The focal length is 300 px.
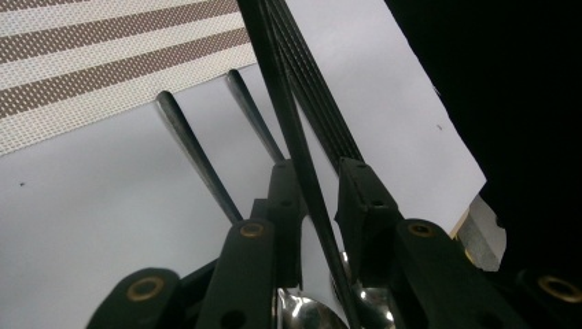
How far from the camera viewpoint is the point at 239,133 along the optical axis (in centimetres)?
18.0

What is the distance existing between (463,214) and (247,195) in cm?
22.1

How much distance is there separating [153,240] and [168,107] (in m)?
0.069

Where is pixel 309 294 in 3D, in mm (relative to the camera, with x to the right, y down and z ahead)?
(11, 78, 178)

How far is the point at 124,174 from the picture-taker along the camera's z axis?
0.142 m

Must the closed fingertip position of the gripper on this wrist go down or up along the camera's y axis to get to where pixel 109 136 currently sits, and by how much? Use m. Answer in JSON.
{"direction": "up", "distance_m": 0.021}

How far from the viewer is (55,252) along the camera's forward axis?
12.3 centimetres

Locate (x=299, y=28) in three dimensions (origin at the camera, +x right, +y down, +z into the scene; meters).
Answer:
(0.006, -0.104, 0.226)

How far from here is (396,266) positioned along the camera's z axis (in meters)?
0.074

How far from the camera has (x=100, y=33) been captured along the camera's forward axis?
15.2 cm

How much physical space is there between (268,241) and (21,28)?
0.158 m

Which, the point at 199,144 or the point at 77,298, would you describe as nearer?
the point at 77,298

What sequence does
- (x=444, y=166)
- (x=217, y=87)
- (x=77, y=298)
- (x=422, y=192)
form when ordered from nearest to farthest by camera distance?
1. (x=77, y=298)
2. (x=217, y=87)
3. (x=422, y=192)
4. (x=444, y=166)

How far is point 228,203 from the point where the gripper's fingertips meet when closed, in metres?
0.070

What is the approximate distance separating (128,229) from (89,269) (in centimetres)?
2.1

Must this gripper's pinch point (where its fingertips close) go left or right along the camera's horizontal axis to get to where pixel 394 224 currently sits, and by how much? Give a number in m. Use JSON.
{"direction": "right", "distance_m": 0.017}

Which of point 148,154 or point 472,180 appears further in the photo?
point 472,180

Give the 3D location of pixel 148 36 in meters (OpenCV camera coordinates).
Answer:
(-0.079, -0.071, 0.165)

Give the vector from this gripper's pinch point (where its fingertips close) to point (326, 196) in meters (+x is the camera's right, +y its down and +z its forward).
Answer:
(0.014, 0.014, 0.088)

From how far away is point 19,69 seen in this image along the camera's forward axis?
13.1 cm

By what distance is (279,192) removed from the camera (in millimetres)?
89

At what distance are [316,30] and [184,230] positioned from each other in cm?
17.9

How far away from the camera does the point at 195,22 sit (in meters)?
0.182

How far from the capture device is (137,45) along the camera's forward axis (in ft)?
0.525

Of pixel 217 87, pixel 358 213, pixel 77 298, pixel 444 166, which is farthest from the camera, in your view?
pixel 444 166

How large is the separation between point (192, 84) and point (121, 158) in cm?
5.8
